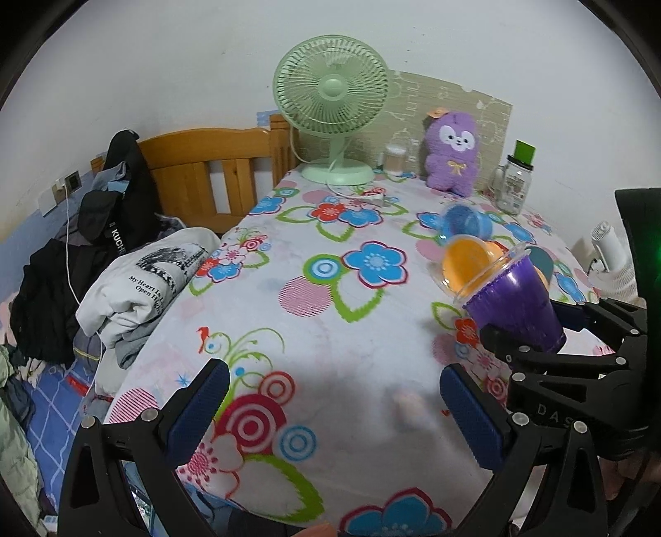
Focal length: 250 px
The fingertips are 3.0 inches off the table.
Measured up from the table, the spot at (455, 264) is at 1.0 inches.
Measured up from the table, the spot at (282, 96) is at 7.7 inches.
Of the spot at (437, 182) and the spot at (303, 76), the spot at (303, 76) is higher.
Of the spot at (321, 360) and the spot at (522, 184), the spot at (522, 184) is higher.
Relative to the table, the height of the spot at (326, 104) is 7.0 inches.
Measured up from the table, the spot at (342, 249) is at 0.0 inches.
